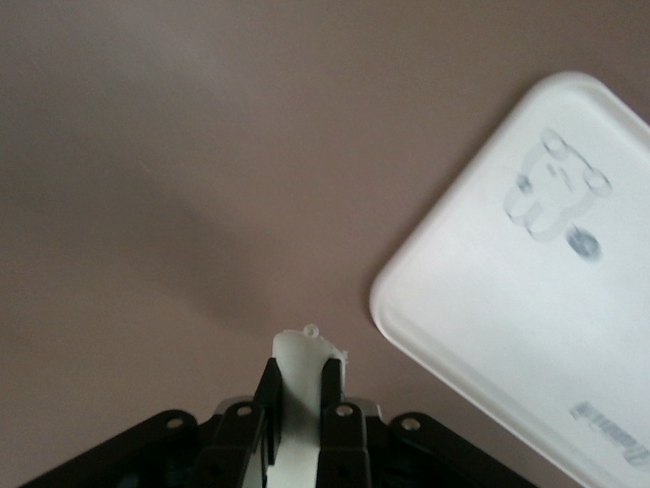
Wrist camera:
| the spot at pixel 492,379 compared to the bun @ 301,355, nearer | bun @ 301,355 |
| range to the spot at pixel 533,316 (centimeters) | 29.6 |
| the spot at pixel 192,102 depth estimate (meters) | 0.266 |
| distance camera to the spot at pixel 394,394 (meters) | 0.305 |
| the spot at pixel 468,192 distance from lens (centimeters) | 28.0 |
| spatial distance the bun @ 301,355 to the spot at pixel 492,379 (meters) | 0.211 |
